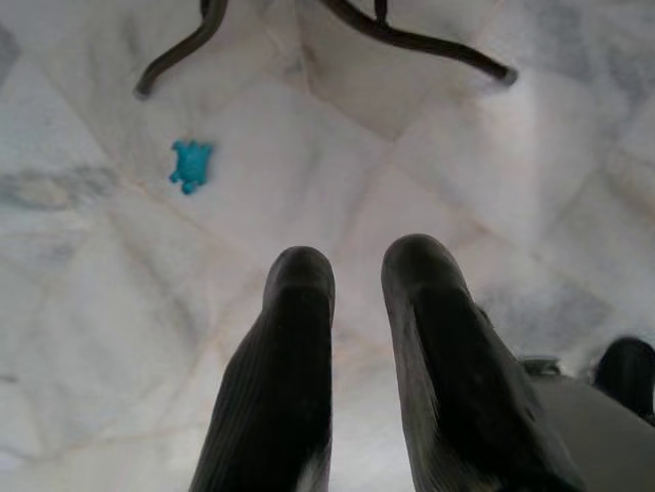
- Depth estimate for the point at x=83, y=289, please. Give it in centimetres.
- around 76.4 centimetres
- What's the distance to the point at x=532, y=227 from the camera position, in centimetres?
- around 63.7 centimetres
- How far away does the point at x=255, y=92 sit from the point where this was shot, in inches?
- around 28.3 inches
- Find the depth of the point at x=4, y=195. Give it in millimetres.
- around 812 millimetres
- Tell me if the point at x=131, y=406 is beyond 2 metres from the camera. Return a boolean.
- false
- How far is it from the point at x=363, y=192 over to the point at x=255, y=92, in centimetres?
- around 25.8 centimetres
